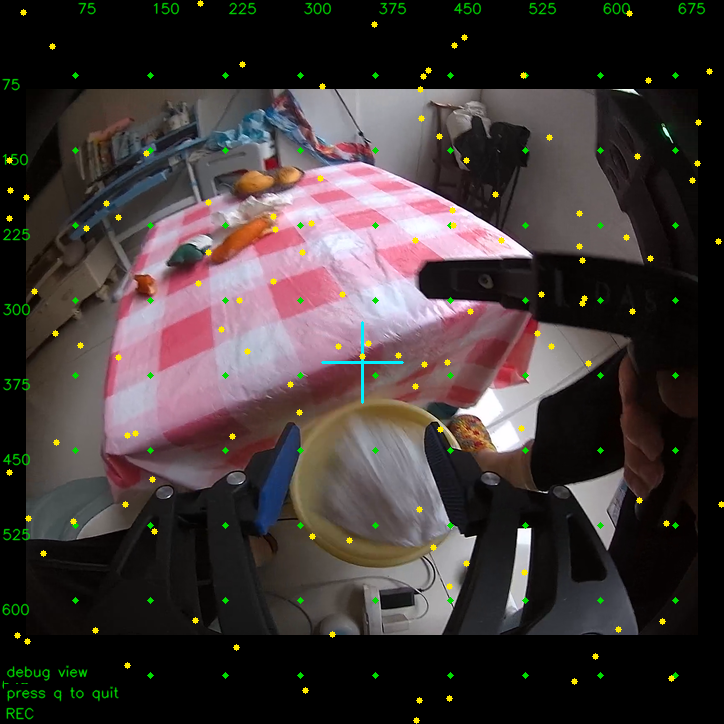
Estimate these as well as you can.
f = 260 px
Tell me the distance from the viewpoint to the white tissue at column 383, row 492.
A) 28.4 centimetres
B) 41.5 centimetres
A
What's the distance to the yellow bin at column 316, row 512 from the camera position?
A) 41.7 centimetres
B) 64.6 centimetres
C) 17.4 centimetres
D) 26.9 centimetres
D
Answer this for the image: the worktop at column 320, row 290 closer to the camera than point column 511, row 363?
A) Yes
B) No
A
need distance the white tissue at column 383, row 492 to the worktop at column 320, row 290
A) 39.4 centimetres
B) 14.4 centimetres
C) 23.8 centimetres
C
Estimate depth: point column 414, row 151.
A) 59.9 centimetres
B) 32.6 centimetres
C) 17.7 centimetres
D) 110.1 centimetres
D
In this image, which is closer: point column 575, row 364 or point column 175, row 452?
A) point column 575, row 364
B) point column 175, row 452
B
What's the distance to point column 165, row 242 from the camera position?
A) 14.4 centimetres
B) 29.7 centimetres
B
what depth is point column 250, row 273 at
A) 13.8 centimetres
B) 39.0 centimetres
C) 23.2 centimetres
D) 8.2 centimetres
C
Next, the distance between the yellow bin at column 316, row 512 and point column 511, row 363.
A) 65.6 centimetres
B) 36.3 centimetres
B
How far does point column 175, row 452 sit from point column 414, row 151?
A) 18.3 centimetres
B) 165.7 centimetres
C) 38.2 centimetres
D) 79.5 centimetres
B
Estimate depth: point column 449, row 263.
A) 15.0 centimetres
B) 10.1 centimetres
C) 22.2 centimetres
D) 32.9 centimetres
B
